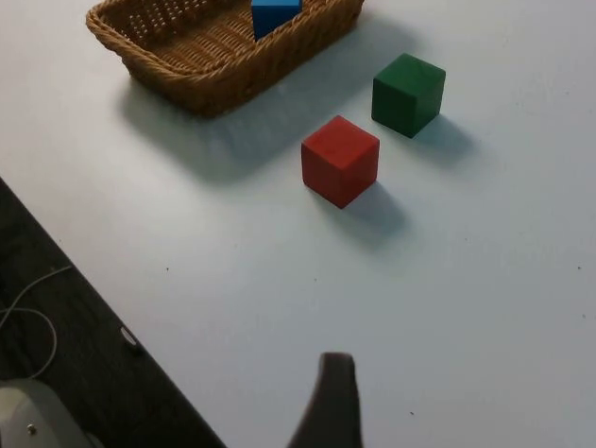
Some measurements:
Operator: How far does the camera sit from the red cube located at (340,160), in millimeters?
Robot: approx. 482mm
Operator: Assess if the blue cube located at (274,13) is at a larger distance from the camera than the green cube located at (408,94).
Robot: yes
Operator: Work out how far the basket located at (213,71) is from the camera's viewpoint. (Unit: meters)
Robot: approx. 0.534m
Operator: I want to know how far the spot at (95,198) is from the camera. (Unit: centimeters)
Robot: approx. 53.5cm
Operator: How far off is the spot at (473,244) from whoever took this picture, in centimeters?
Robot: approx. 48.3cm
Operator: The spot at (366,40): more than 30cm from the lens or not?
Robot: yes
